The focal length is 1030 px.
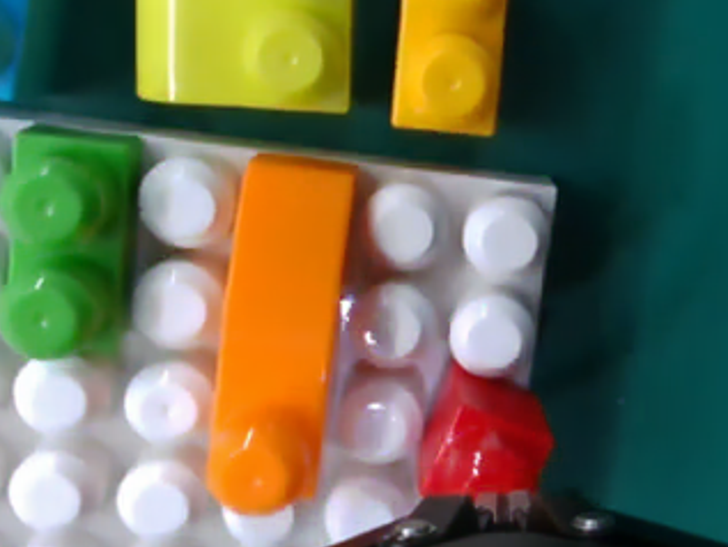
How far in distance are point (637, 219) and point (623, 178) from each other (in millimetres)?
16

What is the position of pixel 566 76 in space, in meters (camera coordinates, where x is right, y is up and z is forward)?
(0.069, 0.067, 0.347)

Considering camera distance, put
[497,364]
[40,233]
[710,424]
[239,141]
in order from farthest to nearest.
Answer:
[710,424] > [239,141] > [497,364] > [40,233]

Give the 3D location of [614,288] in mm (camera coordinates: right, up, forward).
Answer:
(89, -6, 363)

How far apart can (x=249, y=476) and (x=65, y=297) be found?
72 millimetres

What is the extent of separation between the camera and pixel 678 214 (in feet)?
1.17

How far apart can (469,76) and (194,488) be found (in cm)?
15.7

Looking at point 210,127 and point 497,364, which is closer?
point 497,364

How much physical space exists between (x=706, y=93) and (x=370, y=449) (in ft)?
0.55

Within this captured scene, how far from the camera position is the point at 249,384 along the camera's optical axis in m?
0.31

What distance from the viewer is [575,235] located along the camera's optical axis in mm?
359

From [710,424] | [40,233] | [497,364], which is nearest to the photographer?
[40,233]

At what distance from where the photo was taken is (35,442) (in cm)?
34.7

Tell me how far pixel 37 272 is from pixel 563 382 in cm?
17.9

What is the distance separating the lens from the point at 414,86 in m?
0.29

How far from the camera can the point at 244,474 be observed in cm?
30.3

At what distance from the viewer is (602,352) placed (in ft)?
1.21

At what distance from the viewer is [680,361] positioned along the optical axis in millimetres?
369

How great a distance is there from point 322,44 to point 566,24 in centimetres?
9.7

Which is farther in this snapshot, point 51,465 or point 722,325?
point 722,325

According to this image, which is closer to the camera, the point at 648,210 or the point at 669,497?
the point at 648,210

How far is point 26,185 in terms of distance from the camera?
0.30m

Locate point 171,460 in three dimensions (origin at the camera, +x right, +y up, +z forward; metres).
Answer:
(-0.060, -0.059, 0.344)
